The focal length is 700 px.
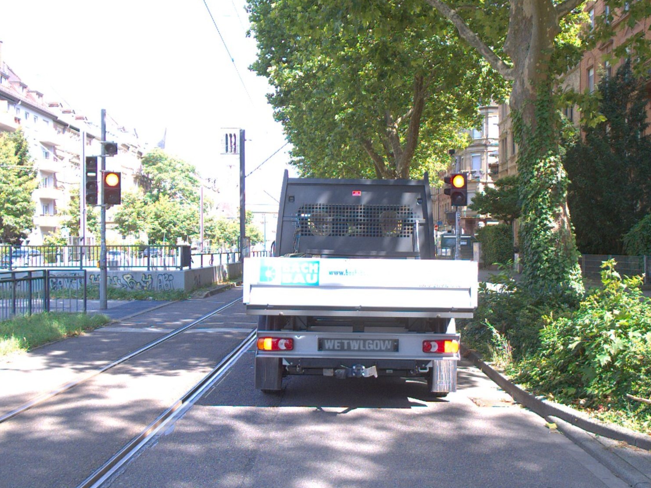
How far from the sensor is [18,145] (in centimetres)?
5816

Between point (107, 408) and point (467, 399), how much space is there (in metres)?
3.41

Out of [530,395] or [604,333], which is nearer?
[604,333]

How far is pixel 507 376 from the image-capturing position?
796 cm

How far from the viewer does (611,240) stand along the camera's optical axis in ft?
88.7

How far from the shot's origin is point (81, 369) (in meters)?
8.85

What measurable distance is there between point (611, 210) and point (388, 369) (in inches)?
820

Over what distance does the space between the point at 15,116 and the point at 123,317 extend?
62.7 meters

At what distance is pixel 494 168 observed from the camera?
65.4 metres

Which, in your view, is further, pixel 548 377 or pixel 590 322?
pixel 548 377

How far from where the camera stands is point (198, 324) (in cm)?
1416

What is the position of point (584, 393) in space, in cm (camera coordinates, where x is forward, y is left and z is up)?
(652, -243, -134)

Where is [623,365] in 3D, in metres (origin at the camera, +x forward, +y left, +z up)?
(6.27, -2.70, -1.05)

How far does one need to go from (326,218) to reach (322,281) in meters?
2.55

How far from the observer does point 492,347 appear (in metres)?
9.22

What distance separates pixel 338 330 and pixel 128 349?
4489 millimetres

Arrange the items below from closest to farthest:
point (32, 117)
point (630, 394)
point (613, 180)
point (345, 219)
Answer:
point (630, 394)
point (345, 219)
point (613, 180)
point (32, 117)

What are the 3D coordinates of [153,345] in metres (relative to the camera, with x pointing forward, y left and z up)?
(11.08, 2.68, -1.52)

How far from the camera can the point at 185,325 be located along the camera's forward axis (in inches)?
545

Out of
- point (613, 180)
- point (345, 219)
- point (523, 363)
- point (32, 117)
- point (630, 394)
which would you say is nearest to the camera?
point (630, 394)

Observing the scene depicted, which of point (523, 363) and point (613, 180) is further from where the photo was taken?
point (613, 180)

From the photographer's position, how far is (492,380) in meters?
8.16

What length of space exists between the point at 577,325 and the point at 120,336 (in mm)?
7746
